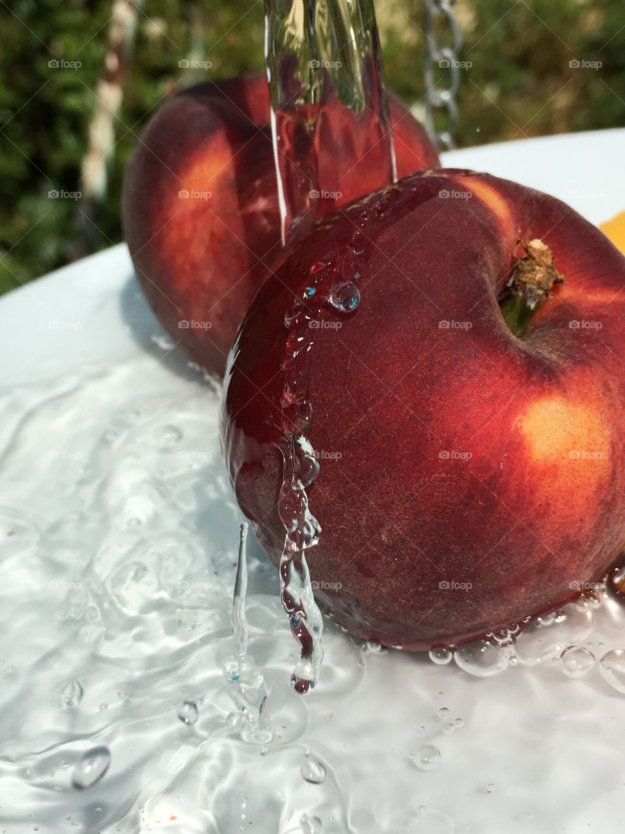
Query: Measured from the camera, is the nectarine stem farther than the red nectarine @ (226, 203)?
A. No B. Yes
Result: A. No
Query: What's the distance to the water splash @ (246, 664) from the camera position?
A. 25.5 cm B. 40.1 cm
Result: A. 25.5 cm
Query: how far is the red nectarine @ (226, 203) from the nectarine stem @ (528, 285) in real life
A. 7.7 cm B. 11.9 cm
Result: A. 7.7 cm
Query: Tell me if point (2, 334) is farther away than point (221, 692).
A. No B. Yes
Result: B. Yes
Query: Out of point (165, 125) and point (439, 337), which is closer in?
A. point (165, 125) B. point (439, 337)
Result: B. point (439, 337)
